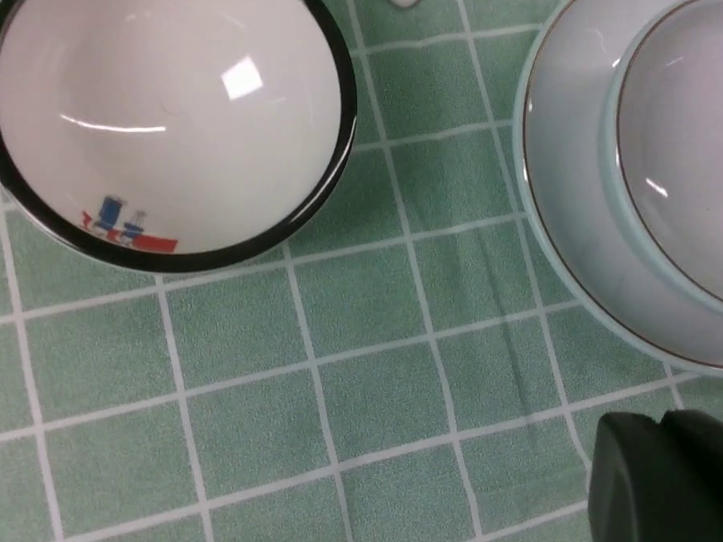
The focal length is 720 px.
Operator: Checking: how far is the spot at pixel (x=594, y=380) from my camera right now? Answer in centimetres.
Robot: 29.1 centimetres.
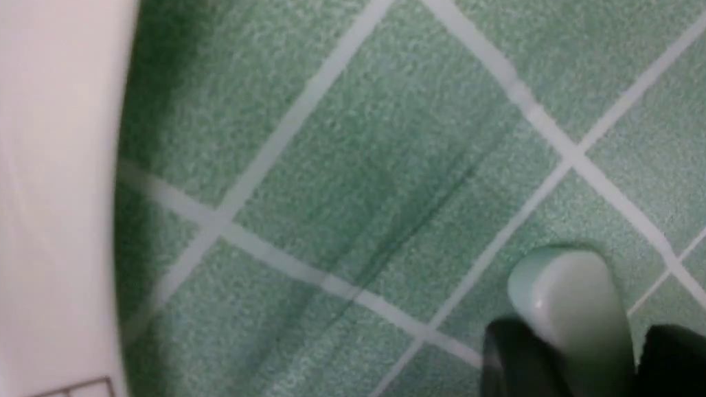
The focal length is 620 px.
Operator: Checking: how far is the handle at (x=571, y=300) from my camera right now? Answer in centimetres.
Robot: 10.1 centimetres.
